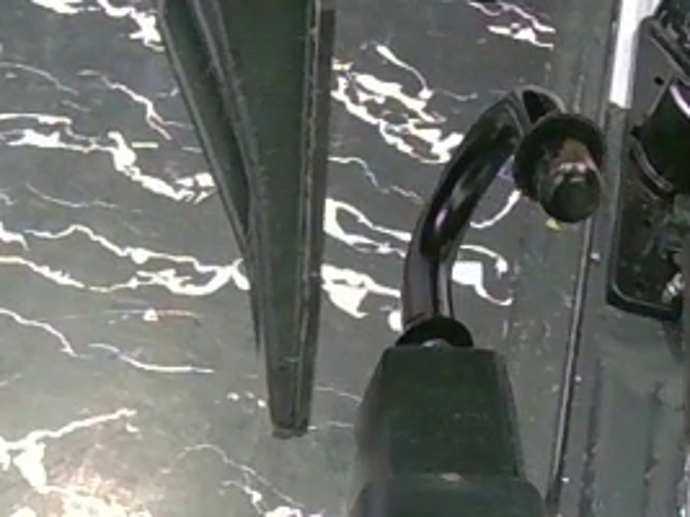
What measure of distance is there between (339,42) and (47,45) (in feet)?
0.490

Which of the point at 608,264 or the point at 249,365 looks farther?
the point at 608,264

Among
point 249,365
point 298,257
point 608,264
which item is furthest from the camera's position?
point 608,264

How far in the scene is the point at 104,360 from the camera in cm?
50.6

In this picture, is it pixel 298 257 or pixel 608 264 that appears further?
pixel 608 264

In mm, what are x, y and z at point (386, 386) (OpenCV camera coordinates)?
(5, 16, 138)

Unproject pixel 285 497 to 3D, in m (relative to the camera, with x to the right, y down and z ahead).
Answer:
(-0.025, 0.104, 0.481)

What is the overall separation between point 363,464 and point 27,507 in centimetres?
36.9

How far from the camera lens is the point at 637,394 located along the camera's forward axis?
0.536 metres

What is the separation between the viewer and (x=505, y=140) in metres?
0.165

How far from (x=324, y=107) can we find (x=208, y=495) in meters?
0.352

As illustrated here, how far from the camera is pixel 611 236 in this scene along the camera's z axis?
583mm

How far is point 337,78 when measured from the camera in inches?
24.14

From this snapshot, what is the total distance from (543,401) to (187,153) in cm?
21.3

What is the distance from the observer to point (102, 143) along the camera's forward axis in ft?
1.868

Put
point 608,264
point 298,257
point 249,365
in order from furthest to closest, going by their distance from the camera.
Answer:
point 608,264 > point 249,365 > point 298,257

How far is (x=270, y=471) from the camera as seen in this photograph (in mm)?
487

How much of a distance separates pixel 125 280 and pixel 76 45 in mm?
140

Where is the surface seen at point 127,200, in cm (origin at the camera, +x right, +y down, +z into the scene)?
(-10.1, -2.6, 55.4)

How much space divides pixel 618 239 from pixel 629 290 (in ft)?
0.097

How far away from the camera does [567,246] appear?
1.899 feet

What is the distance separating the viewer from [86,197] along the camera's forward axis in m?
0.551
